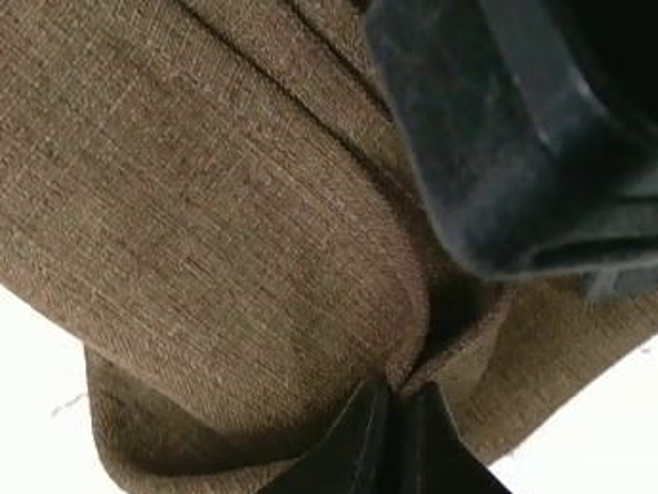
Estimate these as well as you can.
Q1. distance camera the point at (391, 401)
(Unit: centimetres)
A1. Roughly 12.8 cm.

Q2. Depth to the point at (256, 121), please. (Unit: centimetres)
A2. The point at (256, 121) sits about 15.0 cm away.

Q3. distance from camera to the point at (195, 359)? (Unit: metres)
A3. I'd say 0.164 m.

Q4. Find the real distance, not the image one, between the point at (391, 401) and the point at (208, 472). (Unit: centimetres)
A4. The distance is about 6.4 cm.

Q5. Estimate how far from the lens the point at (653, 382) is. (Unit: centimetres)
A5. Roughly 17.1 cm.

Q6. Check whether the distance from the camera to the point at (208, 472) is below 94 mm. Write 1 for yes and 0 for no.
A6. 0

